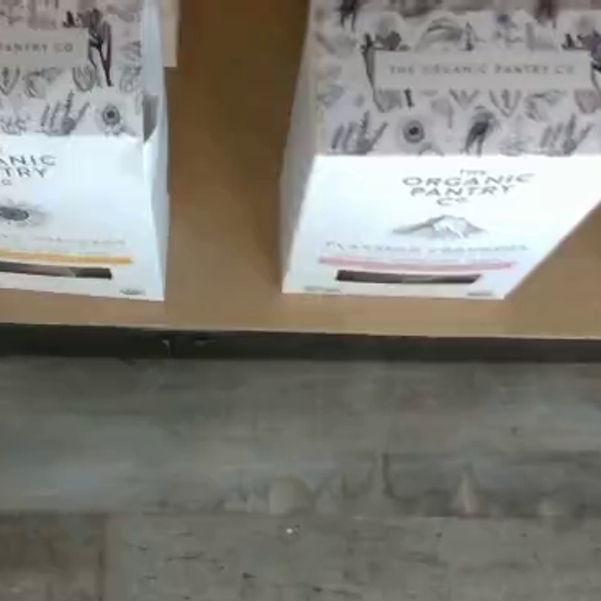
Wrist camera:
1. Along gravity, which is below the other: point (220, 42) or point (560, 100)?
Point (220, 42)
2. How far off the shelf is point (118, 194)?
Roughly 13.7 cm
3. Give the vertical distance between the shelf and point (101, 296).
Roughly 0.0 cm
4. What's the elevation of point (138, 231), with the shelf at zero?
Roughly 10.0 cm
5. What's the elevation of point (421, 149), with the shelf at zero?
Roughly 18.0 cm
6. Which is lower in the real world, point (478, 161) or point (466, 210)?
Point (466, 210)
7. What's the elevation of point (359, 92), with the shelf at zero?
Roughly 18.2 cm
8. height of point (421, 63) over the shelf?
Roughly 18.3 cm
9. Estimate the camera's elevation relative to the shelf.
Roughly 52.3 cm
